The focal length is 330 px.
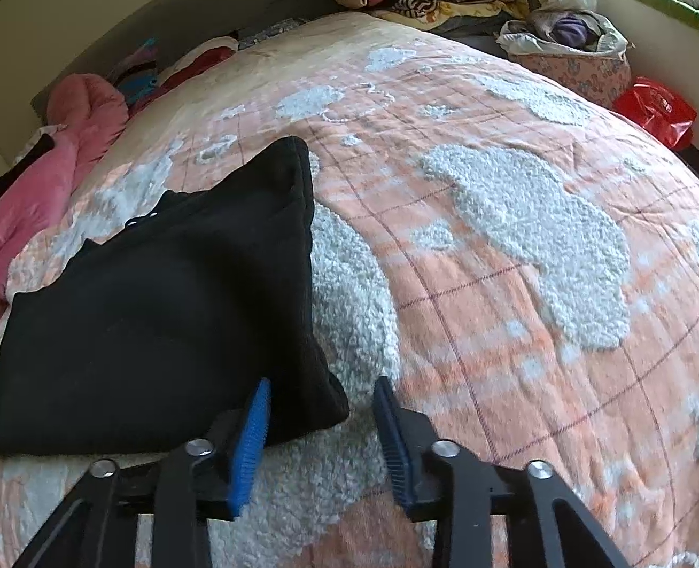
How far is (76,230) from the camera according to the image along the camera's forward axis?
41.6 centimetres

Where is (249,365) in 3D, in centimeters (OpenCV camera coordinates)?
(-4.3, 3.5, 13.5)

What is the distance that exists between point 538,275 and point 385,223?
0.092m

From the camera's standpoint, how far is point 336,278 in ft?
0.551

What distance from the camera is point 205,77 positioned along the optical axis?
3.418 ft

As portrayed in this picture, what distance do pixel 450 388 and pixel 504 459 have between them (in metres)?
0.037

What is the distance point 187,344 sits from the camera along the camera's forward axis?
14.6cm

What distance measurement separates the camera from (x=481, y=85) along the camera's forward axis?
0.294 metres

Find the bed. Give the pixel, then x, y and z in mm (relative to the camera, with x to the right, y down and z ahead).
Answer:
(537, 328), at (84, 18, 128)

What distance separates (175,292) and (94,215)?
16.63 inches

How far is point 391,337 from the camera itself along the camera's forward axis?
14.0 cm

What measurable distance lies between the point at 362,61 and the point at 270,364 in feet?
1.789

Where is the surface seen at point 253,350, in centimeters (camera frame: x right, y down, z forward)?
(-4.2, 2.9, 13.8)

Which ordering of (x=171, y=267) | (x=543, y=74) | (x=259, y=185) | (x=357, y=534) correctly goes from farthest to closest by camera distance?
(x=543, y=74), (x=259, y=185), (x=171, y=267), (x=357, y=534)

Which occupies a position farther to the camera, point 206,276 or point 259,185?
point 259,185

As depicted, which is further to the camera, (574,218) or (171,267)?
(171,267)

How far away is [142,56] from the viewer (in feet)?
3.843

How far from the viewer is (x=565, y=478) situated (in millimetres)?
89
